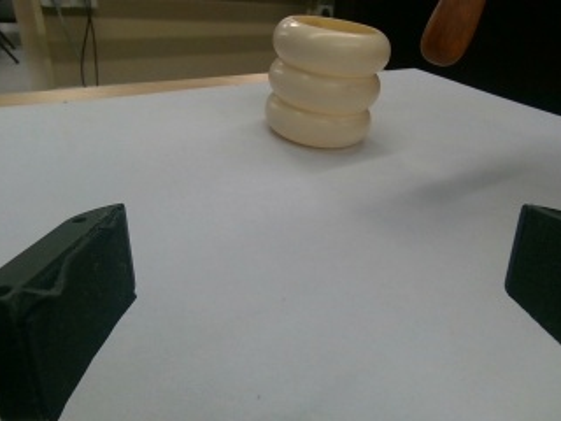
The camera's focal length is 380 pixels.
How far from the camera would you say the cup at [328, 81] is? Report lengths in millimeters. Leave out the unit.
317
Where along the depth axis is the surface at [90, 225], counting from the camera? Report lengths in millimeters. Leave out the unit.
78
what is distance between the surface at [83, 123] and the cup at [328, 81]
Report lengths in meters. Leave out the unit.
0.219
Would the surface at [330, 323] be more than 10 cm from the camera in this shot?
yes
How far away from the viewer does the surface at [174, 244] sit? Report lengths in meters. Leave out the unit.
0.220
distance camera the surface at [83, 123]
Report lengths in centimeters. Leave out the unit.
33.7
